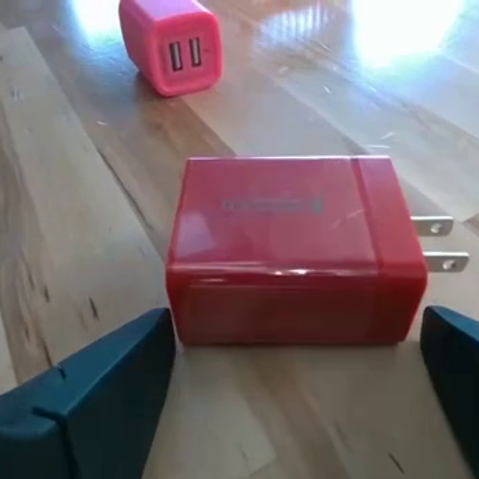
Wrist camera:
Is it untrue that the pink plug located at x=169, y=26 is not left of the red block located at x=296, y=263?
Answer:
yes
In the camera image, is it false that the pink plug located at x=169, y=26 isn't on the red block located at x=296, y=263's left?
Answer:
yes
